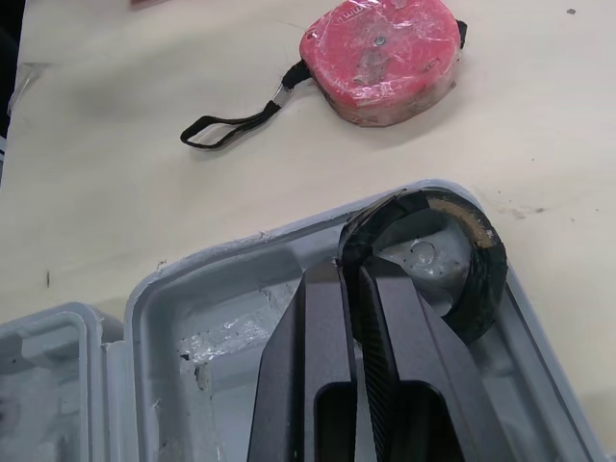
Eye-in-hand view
Q: Which is at less depth: pixel column 378, row 157 or the black tape roll seen at column 478, row 260? Answer in JSON.
A: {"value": "black tape roll seen at column 478, row 260"}
Q: Estimate depth: pixel column 408, row 154. [centimeters] Answer in JSON.
A: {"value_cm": 14.6}
Q: What depth would a depth sensor at the camera report for pixel column 480, row 368? [centimeters] Answer in JSON.
A: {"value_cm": 10.4}
Q: Give me the direct distance from pixel column 480, row 368 to the black tape roll seen at column 478, row 260. [centimeters] Answer in JSON.
A: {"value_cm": 3.3}
Q: Of pixel column 308, row 119 and pixel column 155, row 364, is the latter farther from the camera? Answer in JSON.
A: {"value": false}
Q: How far back from the lens is pixel column 159, row 166? [centimeters] Answer in JSON.
A: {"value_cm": 17.3}
